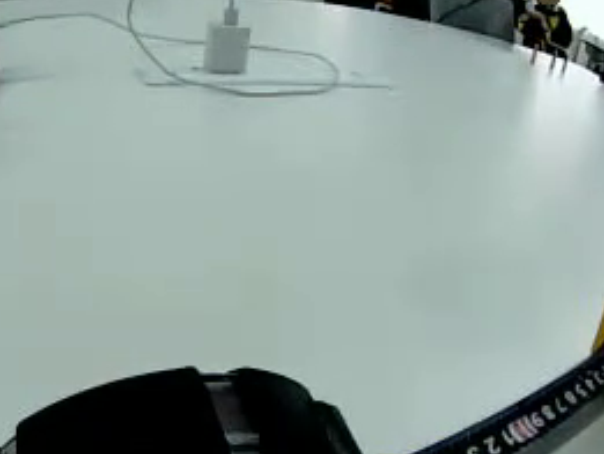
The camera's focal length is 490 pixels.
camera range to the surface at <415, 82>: 65.6 cm
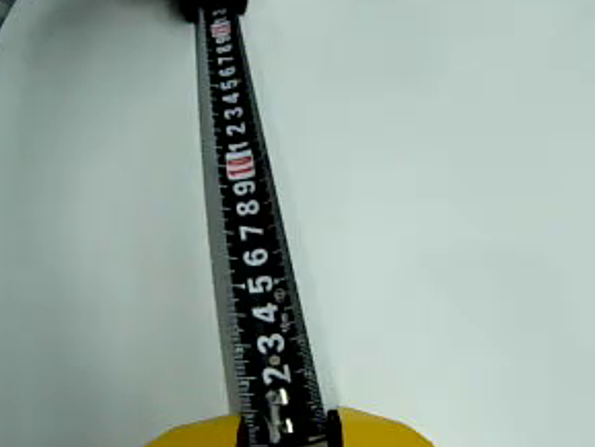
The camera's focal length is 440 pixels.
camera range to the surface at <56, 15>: 25.7 cm
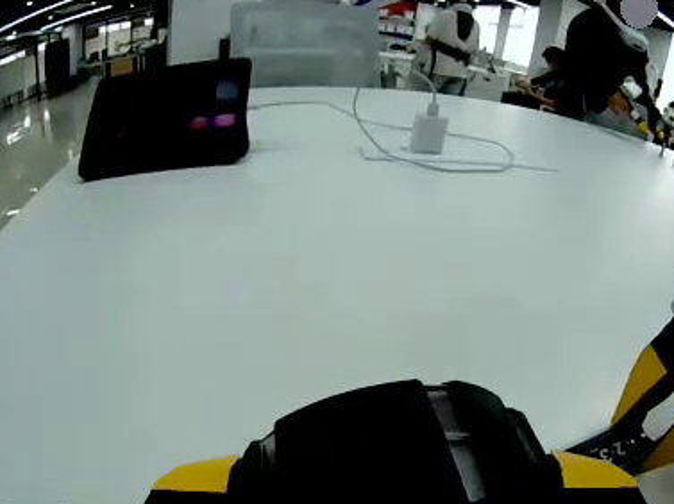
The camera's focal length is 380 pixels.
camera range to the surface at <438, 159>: 49.5 cm
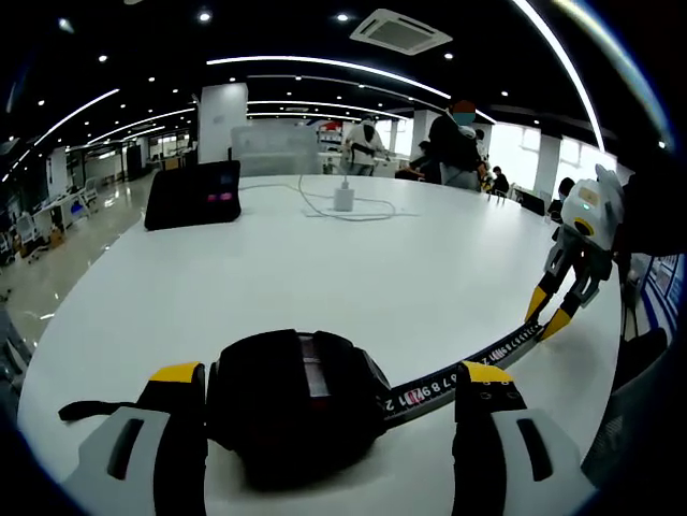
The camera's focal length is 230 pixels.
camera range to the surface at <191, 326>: 18.9 cm
